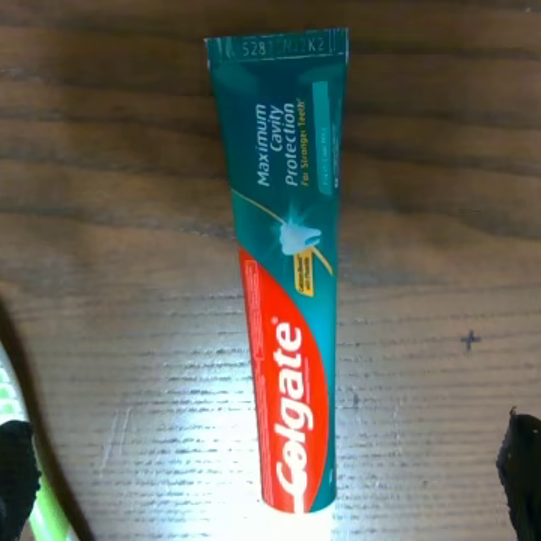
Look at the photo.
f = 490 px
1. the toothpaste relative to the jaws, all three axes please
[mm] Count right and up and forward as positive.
[+6, +64, +52]
